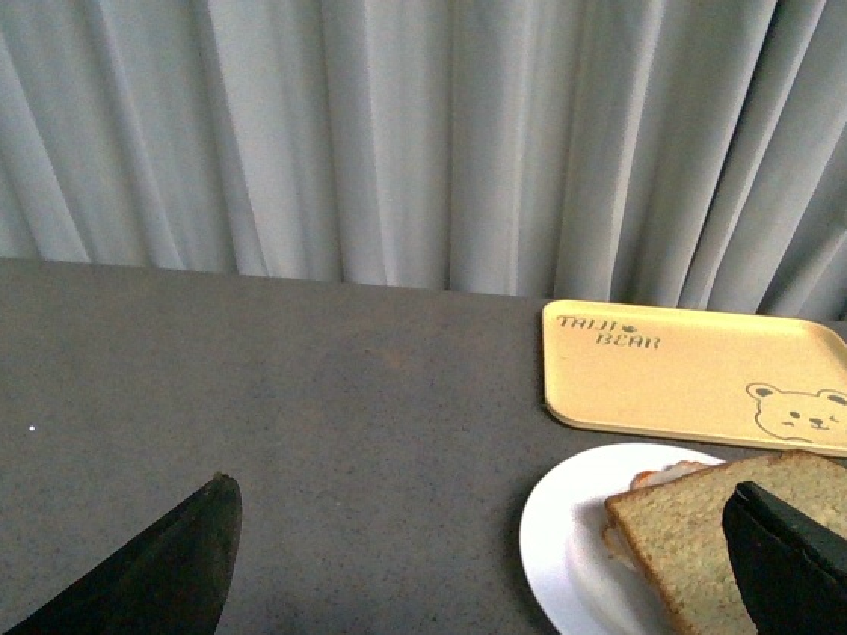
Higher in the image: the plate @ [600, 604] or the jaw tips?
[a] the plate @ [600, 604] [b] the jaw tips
[b]
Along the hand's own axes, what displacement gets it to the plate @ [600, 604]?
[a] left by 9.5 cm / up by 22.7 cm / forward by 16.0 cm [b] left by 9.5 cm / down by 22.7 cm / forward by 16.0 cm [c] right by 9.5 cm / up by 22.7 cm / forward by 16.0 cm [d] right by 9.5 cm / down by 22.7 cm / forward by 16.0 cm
[d]
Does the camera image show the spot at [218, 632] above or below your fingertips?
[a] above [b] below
[b]
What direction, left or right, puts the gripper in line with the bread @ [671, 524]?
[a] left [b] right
[b]
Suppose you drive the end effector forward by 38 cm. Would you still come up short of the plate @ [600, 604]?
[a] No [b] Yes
[a]
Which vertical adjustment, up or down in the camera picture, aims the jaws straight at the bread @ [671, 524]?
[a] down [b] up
[a]
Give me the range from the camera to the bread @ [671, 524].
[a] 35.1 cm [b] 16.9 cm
[a]
